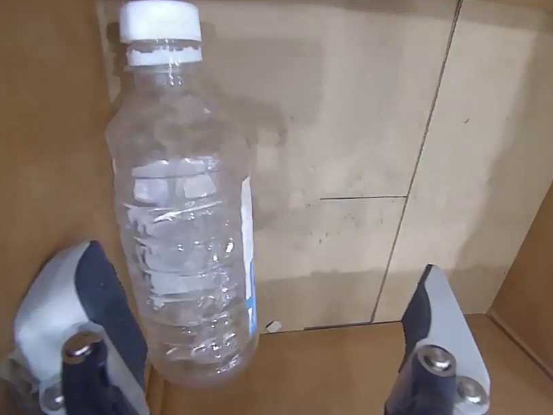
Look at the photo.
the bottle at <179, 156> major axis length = 18 centimetres
